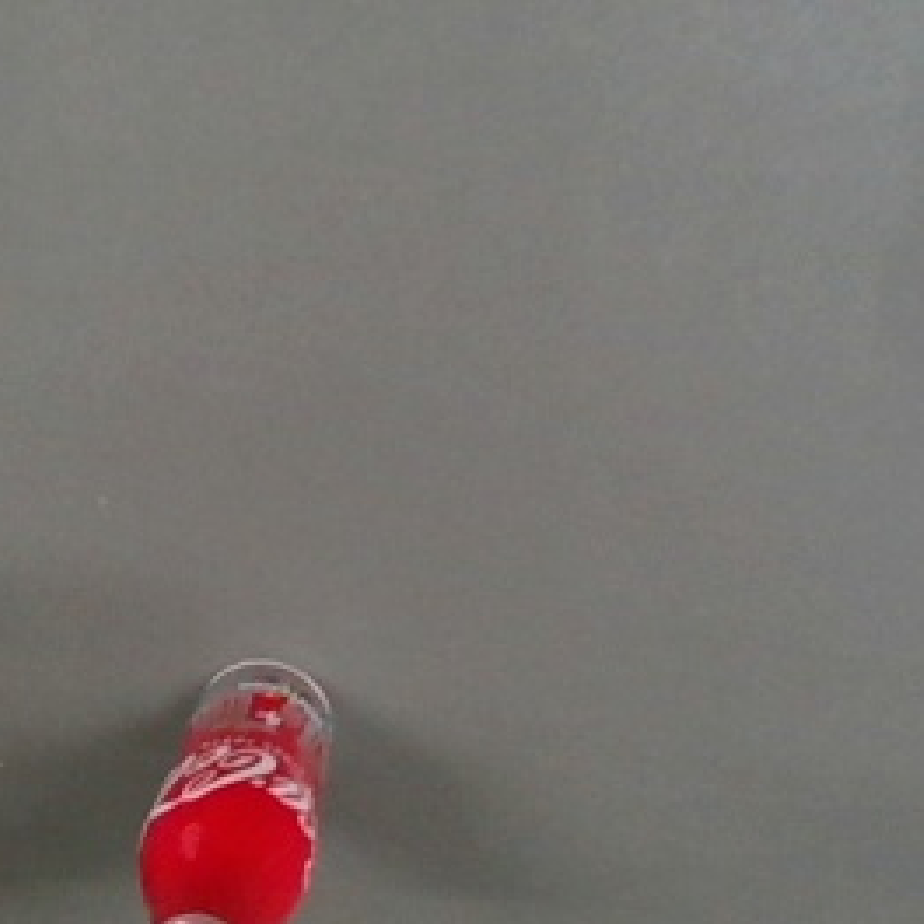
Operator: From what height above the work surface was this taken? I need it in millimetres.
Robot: 473 mm
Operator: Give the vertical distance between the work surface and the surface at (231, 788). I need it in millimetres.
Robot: 104 mm
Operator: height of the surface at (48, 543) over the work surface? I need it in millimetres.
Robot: 0 mm
